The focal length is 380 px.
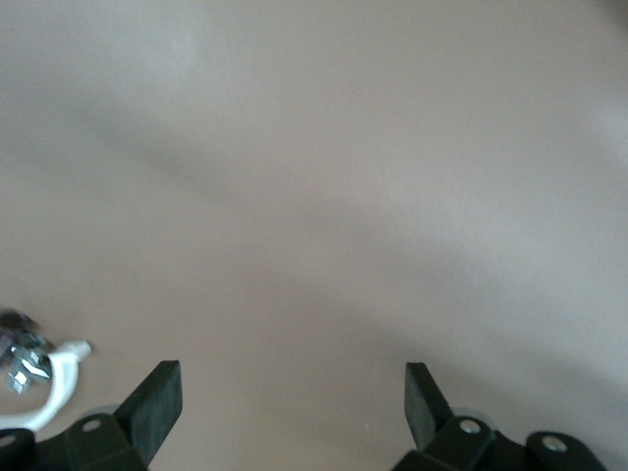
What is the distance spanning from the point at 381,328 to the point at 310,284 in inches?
3.70

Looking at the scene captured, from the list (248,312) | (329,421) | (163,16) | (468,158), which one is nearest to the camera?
(163,16)

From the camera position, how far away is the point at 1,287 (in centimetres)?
38.1

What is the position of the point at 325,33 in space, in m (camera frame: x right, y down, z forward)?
(0.007, -0.185, 0.339)

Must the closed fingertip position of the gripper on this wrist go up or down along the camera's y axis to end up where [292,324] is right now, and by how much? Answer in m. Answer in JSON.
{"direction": "down", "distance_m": 0.029}

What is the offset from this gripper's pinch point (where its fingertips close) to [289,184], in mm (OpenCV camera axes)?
(-16, -116, 208)

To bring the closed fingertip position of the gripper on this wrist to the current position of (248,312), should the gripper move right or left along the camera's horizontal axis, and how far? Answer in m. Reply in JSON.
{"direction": "left", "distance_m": 0.062}

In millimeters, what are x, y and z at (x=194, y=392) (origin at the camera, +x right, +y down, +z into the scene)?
(-137, 171, 425)

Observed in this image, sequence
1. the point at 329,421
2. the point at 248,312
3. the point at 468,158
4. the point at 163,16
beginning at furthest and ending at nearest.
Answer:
the point at 329,421 > the point at 248,312 > the point at 468,158 > the point at 163,16

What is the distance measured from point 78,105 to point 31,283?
185 millimetres

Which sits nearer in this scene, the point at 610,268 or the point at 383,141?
the point at 383,141

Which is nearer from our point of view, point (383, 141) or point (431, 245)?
point (383, 141)

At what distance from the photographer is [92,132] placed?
0.349 m

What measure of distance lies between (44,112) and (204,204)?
0.163 m

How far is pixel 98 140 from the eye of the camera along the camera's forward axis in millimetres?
351

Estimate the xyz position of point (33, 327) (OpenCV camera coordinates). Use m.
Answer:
(-0.296, 0.092, 0.394)

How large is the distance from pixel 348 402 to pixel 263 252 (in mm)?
205

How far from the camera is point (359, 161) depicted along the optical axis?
0.370 metres

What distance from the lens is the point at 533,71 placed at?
357 millimetres

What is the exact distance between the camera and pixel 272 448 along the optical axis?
45.0 cm

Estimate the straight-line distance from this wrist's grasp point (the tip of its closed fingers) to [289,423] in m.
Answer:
0.318

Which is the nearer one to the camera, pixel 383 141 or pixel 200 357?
pixel 383 141

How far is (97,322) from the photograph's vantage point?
39.7cm

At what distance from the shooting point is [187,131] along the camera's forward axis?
35.4 centimetres

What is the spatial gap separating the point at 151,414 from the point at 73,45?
346 mm

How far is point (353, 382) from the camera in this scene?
43.3 cm

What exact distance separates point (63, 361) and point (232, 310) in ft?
0.577
